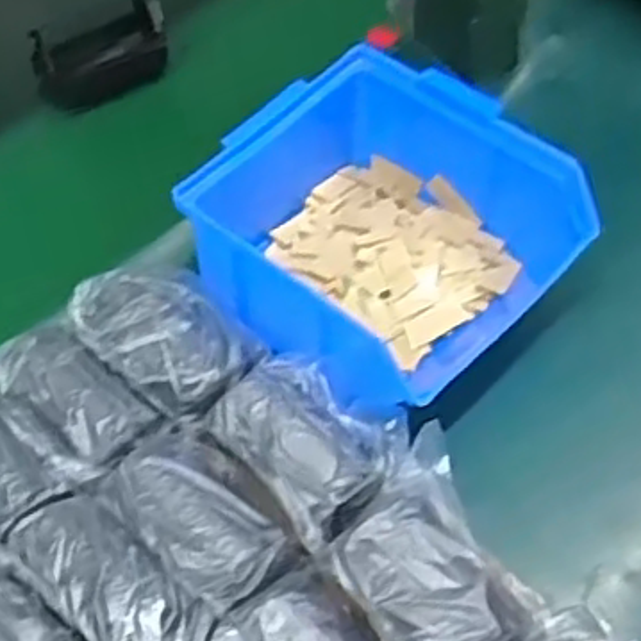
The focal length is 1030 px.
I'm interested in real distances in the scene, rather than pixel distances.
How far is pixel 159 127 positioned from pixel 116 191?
4.7cm

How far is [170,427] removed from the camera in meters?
0.404

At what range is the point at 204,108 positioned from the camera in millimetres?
589

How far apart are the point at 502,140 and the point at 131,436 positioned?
0.666ft

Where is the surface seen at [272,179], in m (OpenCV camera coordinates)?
(-0.023, -0.063, 0.489)

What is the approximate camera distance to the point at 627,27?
0.579 metres

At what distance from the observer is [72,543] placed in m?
0.348

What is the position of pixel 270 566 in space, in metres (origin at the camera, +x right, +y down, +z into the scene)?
(-0.018, 0.087, 0.353)

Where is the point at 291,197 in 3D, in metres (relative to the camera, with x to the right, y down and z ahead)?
(-0.015, -0.056, 0.501)

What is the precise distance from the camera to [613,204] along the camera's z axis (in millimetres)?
527

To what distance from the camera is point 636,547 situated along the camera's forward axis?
413 millimetres

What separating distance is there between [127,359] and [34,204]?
0.180 meters

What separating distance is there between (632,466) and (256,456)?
17.6cm

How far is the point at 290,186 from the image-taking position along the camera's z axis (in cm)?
49.9

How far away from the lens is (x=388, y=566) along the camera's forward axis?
13.58 inches

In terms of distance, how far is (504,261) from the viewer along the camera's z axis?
1.564 feet

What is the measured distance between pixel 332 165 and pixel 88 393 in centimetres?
18.3
